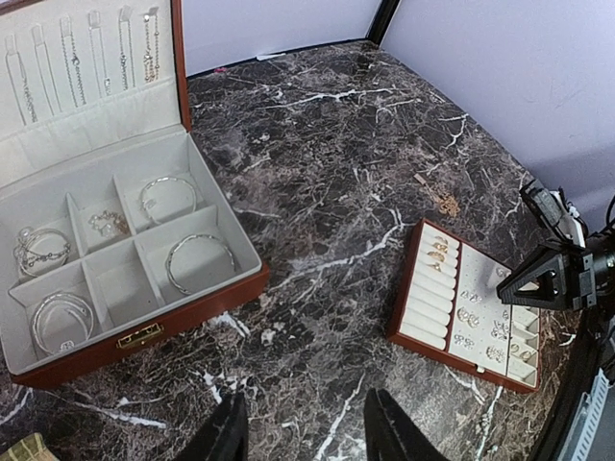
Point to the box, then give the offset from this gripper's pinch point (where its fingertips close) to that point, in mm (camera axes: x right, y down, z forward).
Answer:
(144, 336), offset (-117, 23, 125)

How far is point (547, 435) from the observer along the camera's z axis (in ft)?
0.92

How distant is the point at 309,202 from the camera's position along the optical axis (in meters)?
0.38

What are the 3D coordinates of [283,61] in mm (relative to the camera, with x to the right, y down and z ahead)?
(-28, -306, 541)

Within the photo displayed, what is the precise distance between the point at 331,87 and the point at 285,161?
0.21 metres

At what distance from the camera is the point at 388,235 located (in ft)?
1.26

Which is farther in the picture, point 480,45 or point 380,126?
point 480,45

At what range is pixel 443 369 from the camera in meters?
0.31

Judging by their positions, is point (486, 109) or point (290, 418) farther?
point (486, 109)

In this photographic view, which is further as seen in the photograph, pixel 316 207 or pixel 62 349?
pixel 316 207

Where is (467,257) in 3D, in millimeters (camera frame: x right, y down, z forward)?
(204, 31, 366)

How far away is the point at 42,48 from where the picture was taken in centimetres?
18.9

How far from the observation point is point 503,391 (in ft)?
1.00

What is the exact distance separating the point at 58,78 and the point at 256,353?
0.31 m

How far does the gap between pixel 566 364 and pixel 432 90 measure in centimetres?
57.7

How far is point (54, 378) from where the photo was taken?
0.650 ft

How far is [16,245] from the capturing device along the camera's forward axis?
250 mm

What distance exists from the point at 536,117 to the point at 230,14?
2.105 ft
